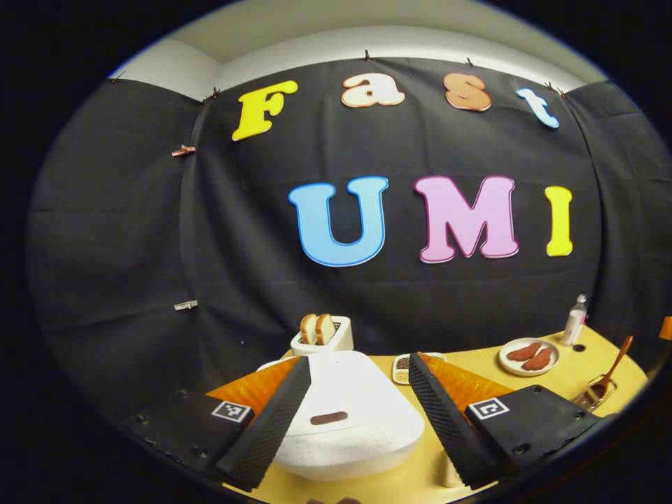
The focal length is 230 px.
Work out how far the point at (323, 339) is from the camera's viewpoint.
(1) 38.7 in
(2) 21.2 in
(2) 21.2 in

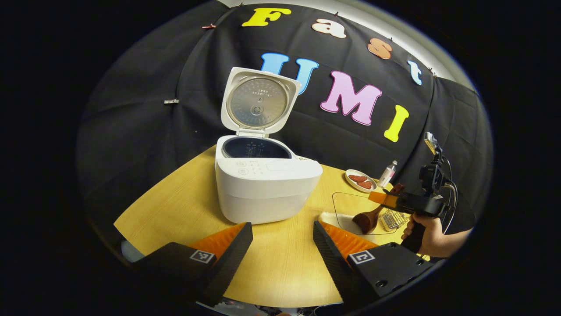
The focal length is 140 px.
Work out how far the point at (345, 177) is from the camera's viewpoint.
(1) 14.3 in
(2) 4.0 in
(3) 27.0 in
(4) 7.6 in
(3) 27.0 in

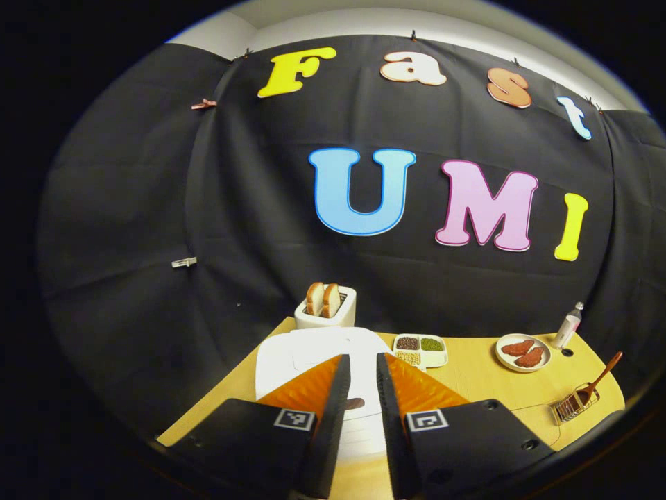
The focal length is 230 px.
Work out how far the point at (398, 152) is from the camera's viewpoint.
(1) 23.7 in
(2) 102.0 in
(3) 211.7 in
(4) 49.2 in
(1) 23.7 in

